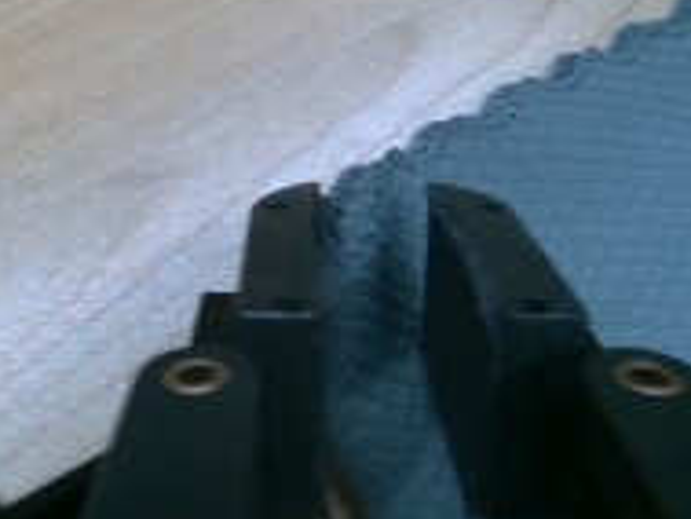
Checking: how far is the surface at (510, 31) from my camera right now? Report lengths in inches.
5.2 inches

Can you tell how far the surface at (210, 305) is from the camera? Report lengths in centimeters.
8.4 centimeters

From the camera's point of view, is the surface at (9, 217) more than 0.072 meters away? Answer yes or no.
Yes

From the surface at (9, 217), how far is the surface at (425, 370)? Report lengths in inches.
2.5 inches

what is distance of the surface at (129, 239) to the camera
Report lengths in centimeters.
11.4 centimeters

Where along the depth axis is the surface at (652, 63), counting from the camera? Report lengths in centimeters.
11.6 centimeters

